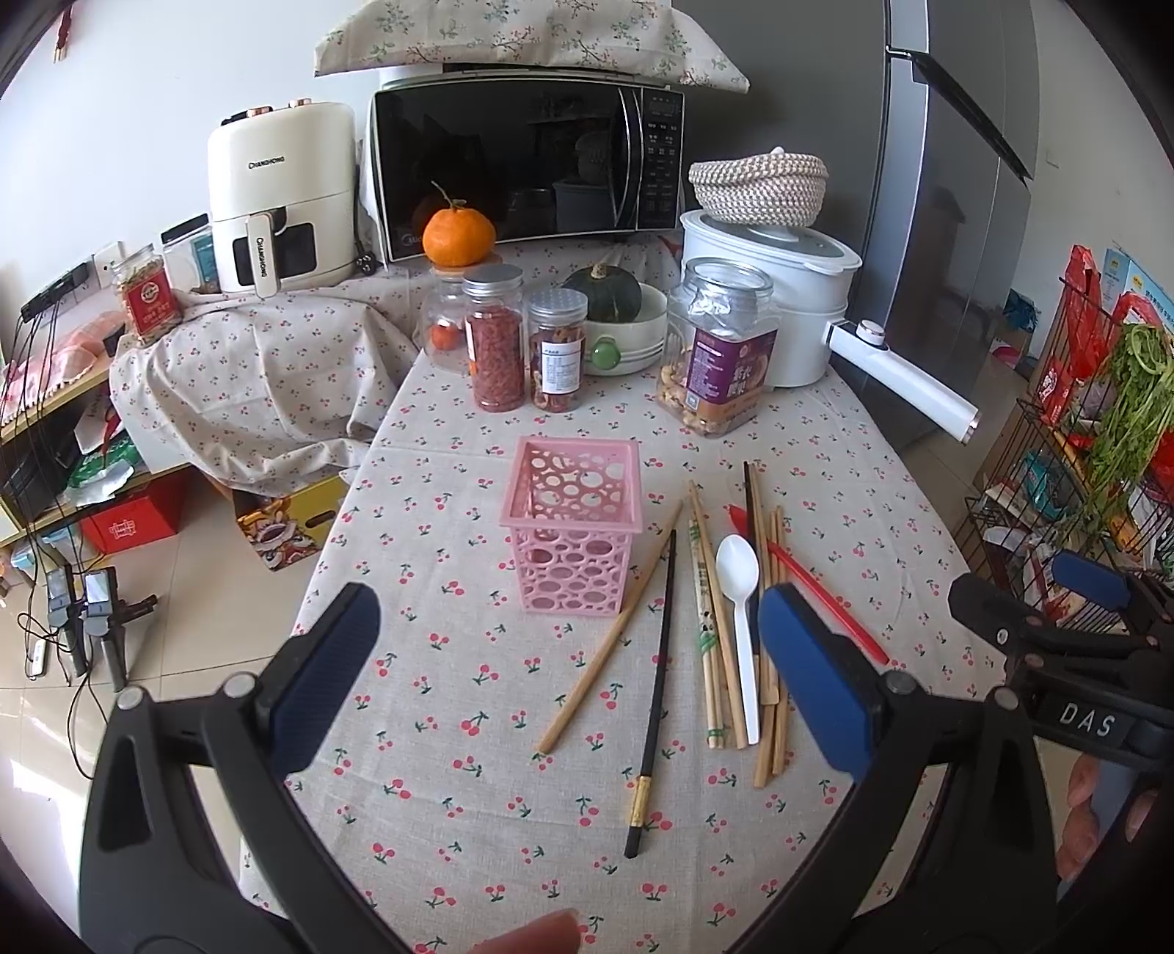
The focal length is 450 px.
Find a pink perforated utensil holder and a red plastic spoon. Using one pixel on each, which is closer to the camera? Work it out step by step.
Pink perforated utensil holder: pixel (564, 551), depth ≈ 25.2 cm
Red plastic spoon: pixel (792, 564), depth ≈ 31.7 cm
Compare the depths: 25.2 < 31.7
Closer to the camera: pink perforated utensil holder
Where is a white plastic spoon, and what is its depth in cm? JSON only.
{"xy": [735, 555], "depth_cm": 31.7}
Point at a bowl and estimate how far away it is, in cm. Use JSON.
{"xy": [617, 349], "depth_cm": 44.4}
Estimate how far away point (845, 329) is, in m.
0.424
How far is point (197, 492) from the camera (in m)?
0.788
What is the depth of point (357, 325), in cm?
55.0
